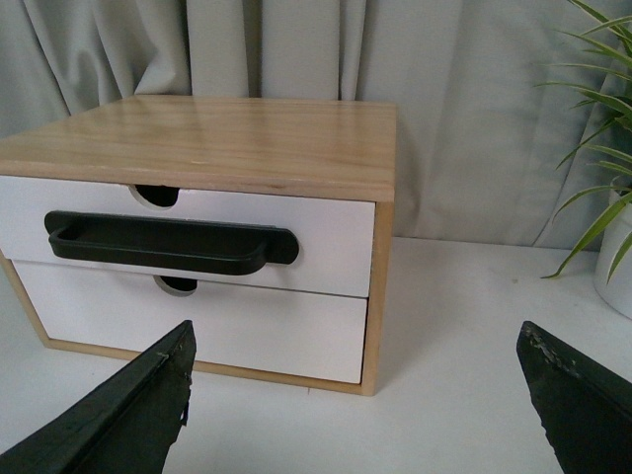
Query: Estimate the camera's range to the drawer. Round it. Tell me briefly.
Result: Looking through the camera, the drawer is about 28 centimetres away.
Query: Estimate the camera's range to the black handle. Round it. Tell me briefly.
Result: Looking through the camera, the black handle is about 29 centimetres away.
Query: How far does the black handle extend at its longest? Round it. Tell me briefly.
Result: The estimate for the length of the black handle is 19 centimetres.
